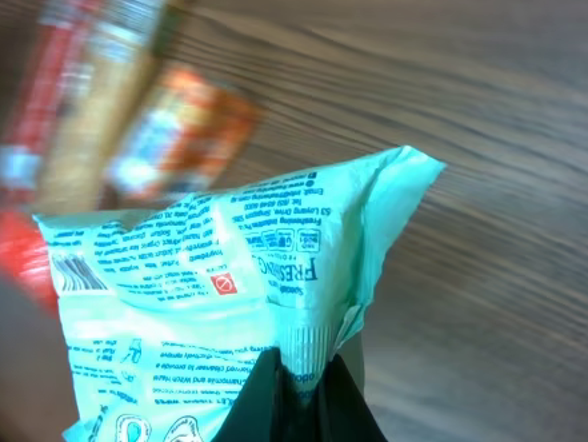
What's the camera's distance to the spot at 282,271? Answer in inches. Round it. 4
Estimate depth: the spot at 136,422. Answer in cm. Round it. 12
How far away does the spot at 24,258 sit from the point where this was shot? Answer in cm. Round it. 31
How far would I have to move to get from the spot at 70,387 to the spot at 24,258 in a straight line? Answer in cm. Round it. 10
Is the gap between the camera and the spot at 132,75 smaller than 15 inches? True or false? True
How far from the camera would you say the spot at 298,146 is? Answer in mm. 247
